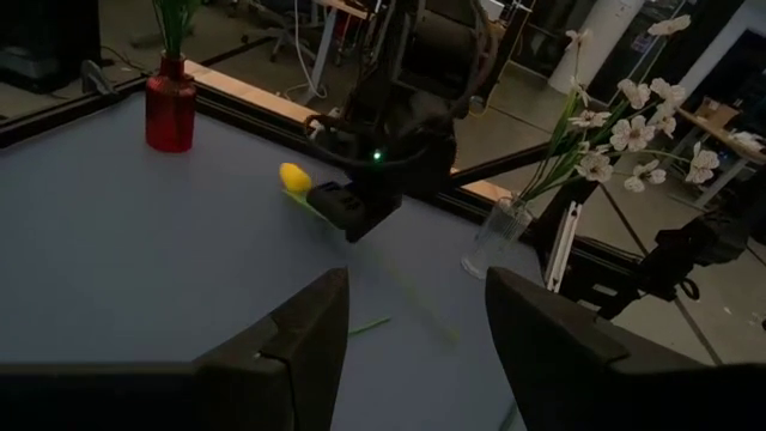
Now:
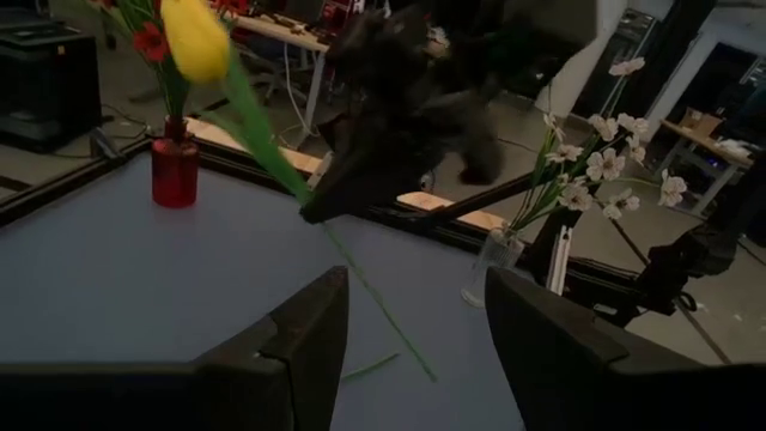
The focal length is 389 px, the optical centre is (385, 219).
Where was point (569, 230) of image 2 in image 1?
[578, 206]
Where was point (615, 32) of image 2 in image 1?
[640, 11]
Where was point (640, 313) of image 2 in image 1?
[640, 296]
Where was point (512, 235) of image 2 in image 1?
[521, 205]
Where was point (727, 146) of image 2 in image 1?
[740, 139]
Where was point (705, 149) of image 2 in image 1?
[717, 140]
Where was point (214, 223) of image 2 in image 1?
[210, 171]
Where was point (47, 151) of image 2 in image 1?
[44, 91]
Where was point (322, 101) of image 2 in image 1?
[331, 61]
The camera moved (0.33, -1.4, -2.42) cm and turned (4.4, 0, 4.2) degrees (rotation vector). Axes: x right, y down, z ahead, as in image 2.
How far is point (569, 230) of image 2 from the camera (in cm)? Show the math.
Match in image 1: (578, 206)
Lens distortion: small
Corrected for the turn = (578, 206) rotated by (-4.4, 0, -4.2) degrees = (577, 222)
Shift in x = 577 - 569 = 8 px, too small to triangulate
Estimated depth ~ 66.2 cm
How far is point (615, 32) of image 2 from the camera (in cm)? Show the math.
Match in image 1: (640, 11)
Lens distortion: small
Corrected for the turn = (640, 11) rotated by (-4.4, 0, -4.2) degrees = (616, 31)
Shift in x = 616 - 615 = 1 px, too small to triangulate
Estimated depth ~ 424.2 cm
